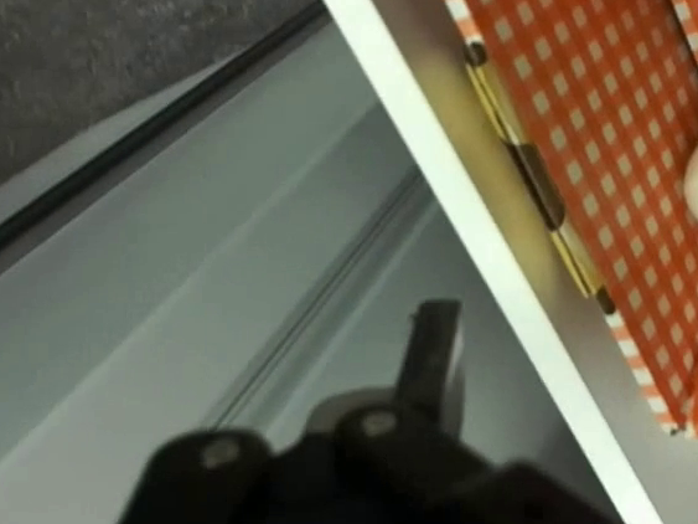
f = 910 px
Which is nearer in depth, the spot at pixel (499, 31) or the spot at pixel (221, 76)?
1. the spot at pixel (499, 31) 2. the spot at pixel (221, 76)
1
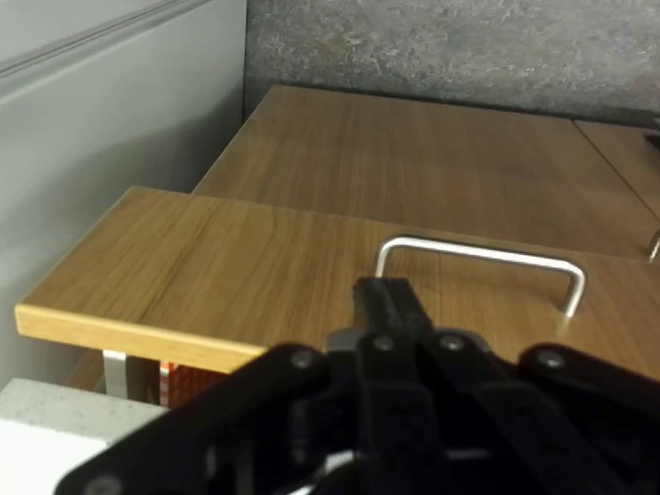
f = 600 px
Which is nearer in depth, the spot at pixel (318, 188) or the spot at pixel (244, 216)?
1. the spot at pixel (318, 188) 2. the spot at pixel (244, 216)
2
